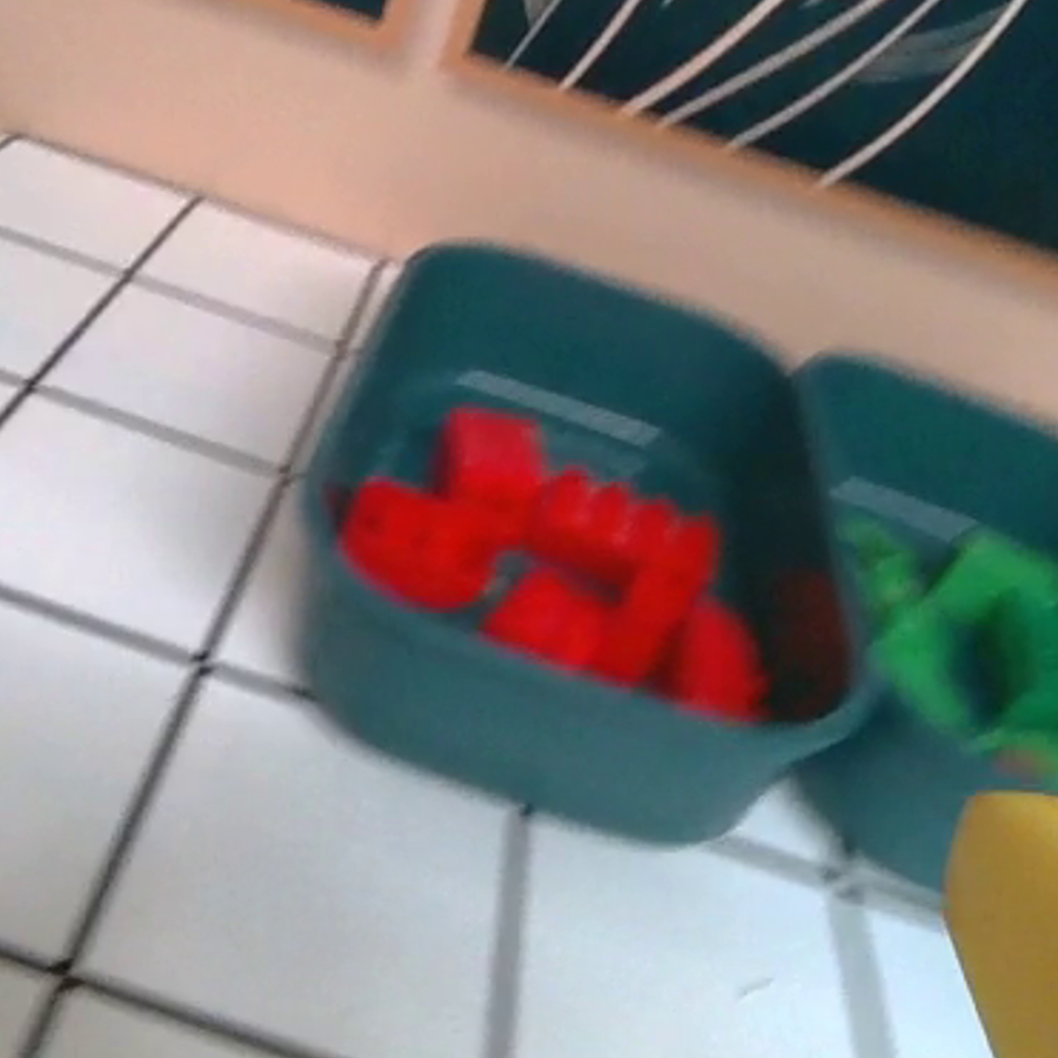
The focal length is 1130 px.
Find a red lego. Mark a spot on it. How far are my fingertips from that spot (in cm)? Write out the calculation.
Where the fingertips would meet: pixel (393, 848), depth ≈ 9.4 cm
Red lego: pixel (548, 617), depth ≈ 35.2 cm
Ahead = object depth − fingertip depth = 35.2 − 9.4 = 25.8 cm
Right of the fingertips ≈ 5.2 cm
Down from the fingertips ≈ 2.2 cm
Straight-line distance = √(ahead² + right² + down²) = √(25.8² + 5.2² + 2.2²) = 26.4 cm
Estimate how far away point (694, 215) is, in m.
0.537
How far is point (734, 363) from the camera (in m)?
0.461
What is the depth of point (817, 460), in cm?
38.9
